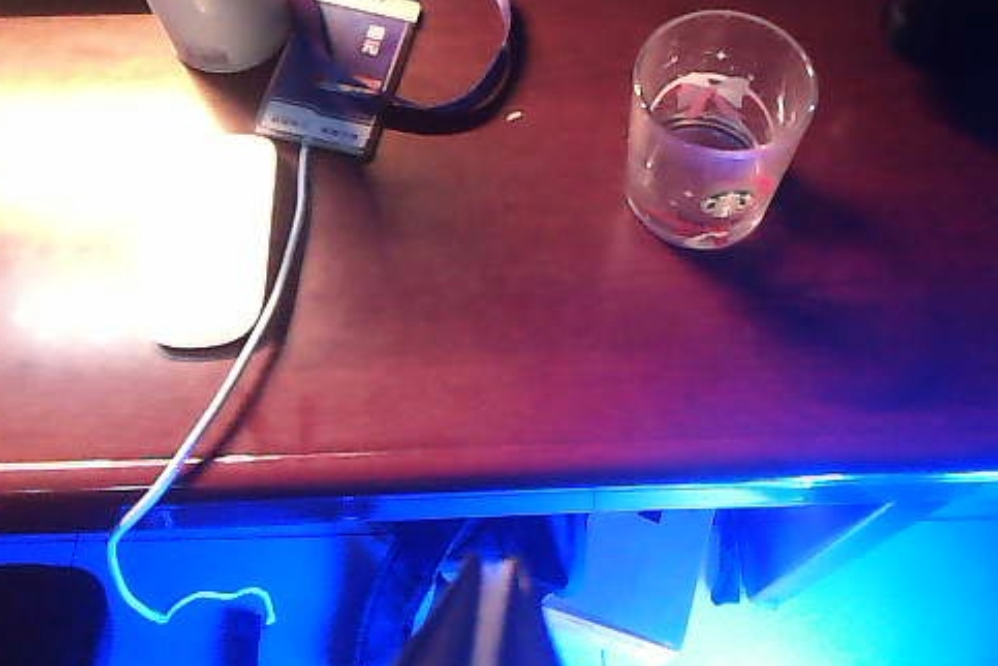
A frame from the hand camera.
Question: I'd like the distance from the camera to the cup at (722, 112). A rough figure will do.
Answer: 18 inches.

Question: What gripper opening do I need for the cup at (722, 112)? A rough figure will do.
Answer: 3 inches.

